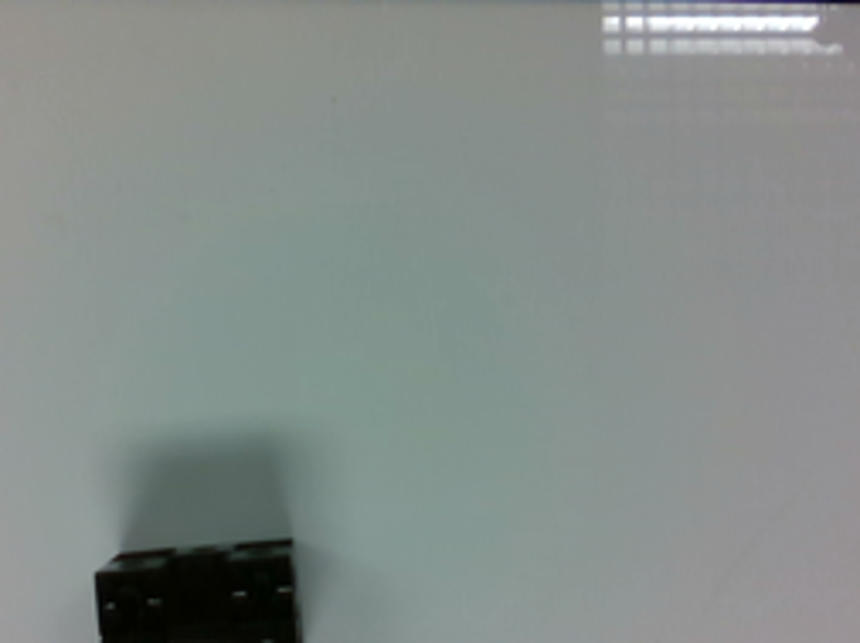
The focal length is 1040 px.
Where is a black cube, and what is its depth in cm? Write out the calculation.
Location: (192, 590)
Edges: (99, 629), (298, 607)
Apparent size = sqrt((298 - 99)**2 + (629 - 607)**2) = 200 px
Physical size ~ 5.8 cm
Distance from the camera = focal length * physical size / apparent size = 1040 * 5.8 / 200 = 30.2 cm
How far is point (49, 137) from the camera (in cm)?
33.9
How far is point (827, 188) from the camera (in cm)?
34.0
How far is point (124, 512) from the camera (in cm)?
34.2
